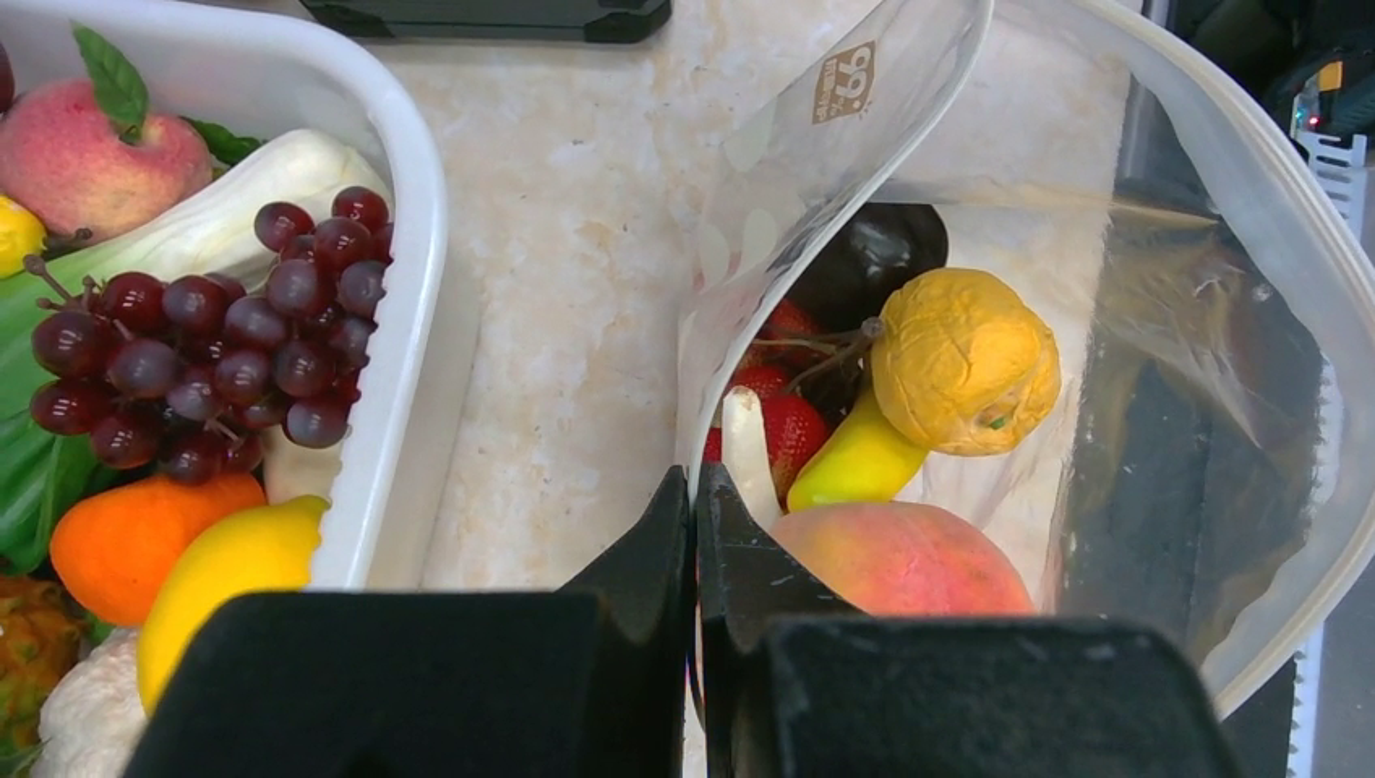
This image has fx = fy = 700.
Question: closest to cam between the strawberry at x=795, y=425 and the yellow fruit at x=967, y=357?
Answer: The yellow fruit is in front.

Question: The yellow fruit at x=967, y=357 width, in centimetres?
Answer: My estimate is 6.3 centimetres.

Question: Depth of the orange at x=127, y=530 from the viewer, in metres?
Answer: Maybe 0.261 metres.

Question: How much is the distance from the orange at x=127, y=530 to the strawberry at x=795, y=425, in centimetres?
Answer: Roughly 25.4 centimetres.

